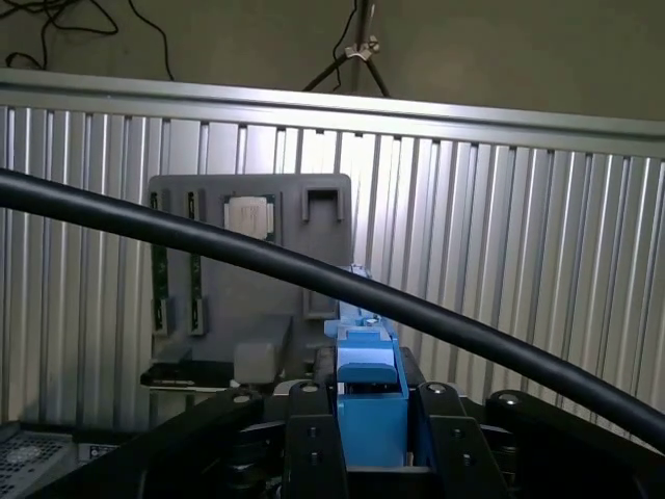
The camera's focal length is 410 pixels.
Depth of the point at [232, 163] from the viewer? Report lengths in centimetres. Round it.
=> About 42 cm
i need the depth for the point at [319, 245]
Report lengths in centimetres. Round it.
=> About 42 cm
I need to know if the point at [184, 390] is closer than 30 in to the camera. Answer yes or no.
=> Yes
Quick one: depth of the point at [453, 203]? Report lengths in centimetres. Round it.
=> About 42 cm
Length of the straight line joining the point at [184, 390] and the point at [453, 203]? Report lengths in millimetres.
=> About 314 mm
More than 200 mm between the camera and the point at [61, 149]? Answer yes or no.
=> Yes
